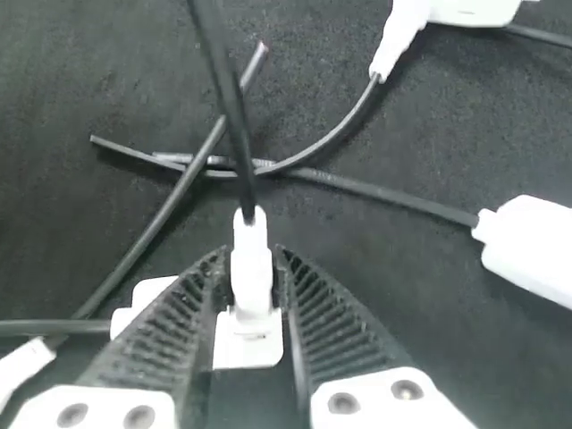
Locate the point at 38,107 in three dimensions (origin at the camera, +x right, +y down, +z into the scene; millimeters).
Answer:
(-93, -39, 157)

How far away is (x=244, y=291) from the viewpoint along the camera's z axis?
0.391ft

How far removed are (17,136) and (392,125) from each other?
0.146 m

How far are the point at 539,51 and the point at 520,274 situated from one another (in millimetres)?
99

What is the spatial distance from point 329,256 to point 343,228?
0.040 feet

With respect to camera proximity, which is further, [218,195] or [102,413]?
[218,195]

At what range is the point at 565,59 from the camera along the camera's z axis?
0.174 meters

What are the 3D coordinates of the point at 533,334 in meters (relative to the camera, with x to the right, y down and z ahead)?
(0.095, 0.048, 0.154)

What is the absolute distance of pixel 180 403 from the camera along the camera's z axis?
7.6 centimetres

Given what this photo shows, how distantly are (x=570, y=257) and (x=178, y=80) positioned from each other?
0.514ft

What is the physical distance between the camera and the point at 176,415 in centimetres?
7.3

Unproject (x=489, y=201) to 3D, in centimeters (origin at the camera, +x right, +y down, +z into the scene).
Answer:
(8.3, -0.3, 16.2)

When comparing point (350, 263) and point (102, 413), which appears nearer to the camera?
point (102, 413)

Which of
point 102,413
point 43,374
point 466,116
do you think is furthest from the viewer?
point 466,116

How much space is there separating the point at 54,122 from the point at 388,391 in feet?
0.489

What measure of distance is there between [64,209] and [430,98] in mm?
149

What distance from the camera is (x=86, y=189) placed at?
6.03 inches

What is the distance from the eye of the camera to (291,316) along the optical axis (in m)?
0.103

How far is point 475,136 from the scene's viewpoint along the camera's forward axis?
166 mm

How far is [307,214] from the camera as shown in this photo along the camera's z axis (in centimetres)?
15.7

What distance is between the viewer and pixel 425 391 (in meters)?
0.077

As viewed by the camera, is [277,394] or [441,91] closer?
[277,394]

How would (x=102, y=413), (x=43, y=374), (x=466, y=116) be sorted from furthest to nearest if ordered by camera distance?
(x=466, y=116), (x=43, y=374), (x=102, y=413)
